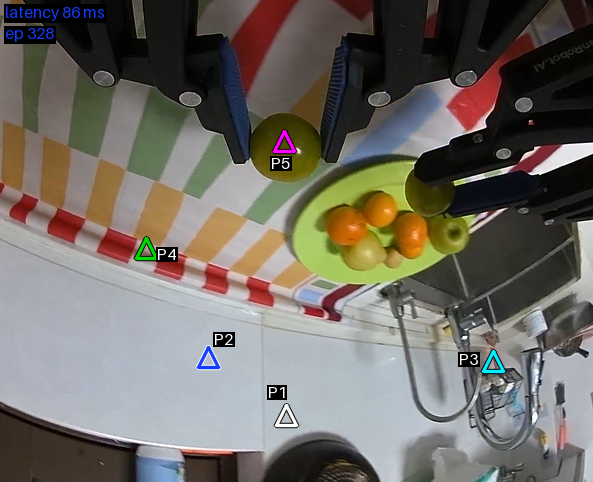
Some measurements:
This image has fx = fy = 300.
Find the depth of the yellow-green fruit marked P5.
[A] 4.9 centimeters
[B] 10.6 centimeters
B
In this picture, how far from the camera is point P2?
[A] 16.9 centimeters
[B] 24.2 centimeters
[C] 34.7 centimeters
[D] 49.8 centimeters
C
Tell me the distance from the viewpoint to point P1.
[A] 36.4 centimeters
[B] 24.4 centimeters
A
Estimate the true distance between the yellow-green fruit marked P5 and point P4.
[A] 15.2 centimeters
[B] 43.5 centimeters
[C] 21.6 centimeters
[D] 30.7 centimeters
D
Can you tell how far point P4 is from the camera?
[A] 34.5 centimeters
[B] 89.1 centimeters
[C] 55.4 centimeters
A
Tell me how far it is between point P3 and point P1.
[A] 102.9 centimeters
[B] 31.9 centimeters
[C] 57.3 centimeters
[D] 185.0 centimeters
A
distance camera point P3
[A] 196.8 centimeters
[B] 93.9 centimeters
B
